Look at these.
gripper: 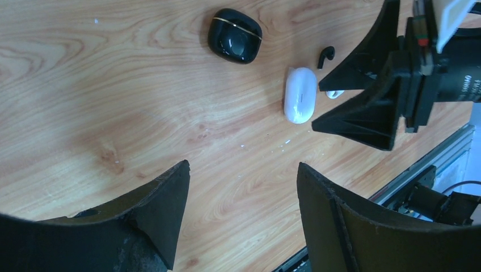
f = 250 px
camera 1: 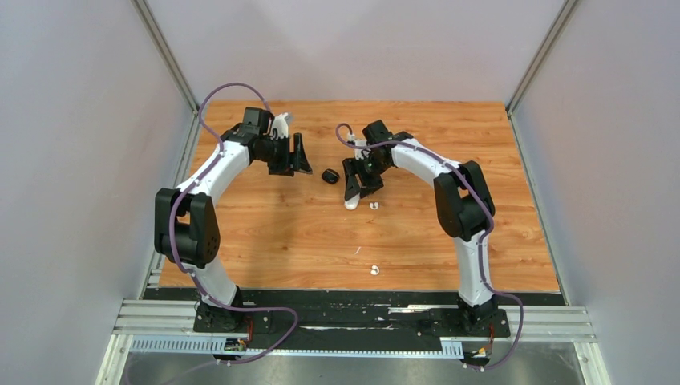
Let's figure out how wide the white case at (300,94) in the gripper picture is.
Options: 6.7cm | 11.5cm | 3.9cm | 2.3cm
3.9cm

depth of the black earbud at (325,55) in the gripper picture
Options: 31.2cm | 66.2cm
31.2cm

